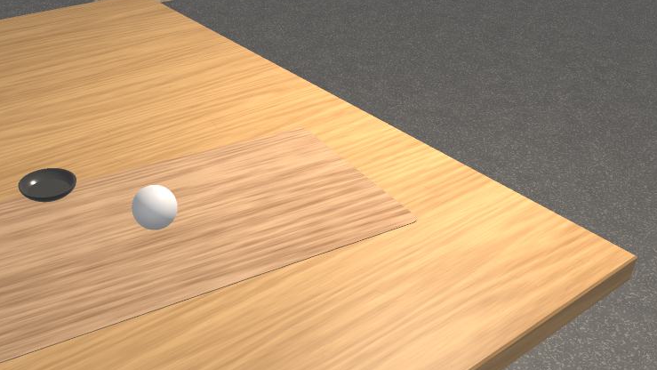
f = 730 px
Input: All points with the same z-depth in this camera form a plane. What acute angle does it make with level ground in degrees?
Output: 58°.
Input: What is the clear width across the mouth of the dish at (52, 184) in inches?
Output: 1.9 inches.
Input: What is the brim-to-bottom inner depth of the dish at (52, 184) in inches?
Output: 0.3 inches.
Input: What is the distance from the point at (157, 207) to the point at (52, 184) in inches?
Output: 5.5 inches.
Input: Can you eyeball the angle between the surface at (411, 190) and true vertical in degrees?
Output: 90°.
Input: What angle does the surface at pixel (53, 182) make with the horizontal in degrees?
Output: 2°.
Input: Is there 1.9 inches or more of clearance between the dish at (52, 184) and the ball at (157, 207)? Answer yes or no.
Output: Yes.
